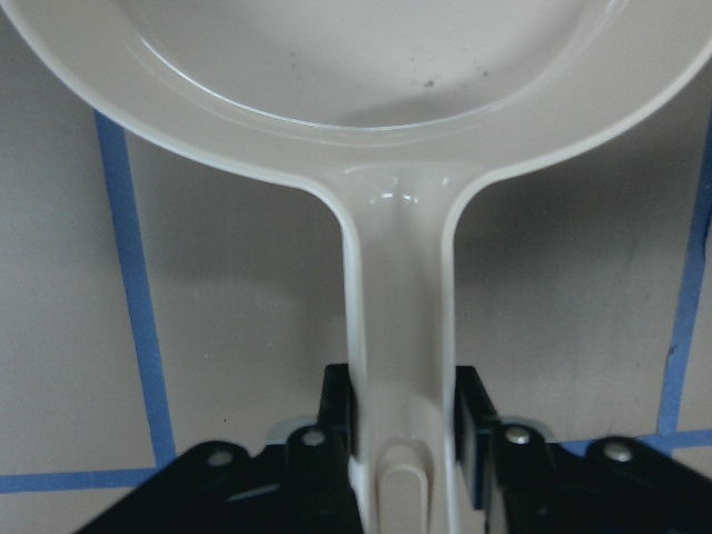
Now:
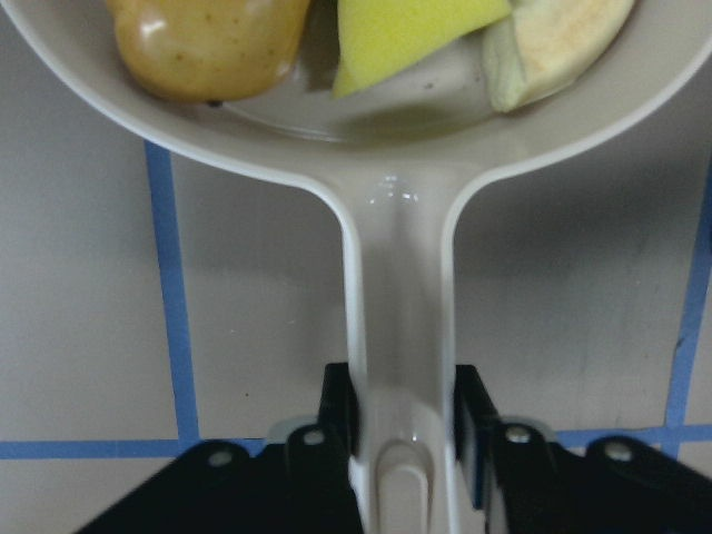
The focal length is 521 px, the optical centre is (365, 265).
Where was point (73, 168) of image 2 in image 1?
[29, 189]
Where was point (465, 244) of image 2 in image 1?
hidden
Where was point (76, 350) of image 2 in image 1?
[42, 380]
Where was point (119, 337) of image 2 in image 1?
[88, 365]
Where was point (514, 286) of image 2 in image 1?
[501, 298]
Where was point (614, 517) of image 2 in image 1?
on the gripper
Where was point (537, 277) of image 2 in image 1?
[525, 288]
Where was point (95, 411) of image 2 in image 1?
[66, 441]
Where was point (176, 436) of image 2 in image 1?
[153, 464]
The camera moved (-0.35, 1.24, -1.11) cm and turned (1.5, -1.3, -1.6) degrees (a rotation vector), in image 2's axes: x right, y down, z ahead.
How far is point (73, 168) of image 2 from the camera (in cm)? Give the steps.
Match in image 1: (29, 189)
Lens distortion: small
With the camera's turn undone = (29, 189) rotated by (-1.5, 1.3, 1.6) degrees = (49, 195)
Shift in y = 195 - 168 = 27 px
Pixels from centre = 195 - 265 = -70 px
Depth = (focal length * move down - pixels from centre * move ahead) / shift = (521 * 1.24 - (-70) * (-1.11)) / 27 = (646.04 - 77.7) / 27 = 568.34 / 27 = 21.0 cm
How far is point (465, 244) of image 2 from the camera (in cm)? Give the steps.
Match in image 1: hidden, so can't triangulate
Depth by eye ~ 22.7 cm
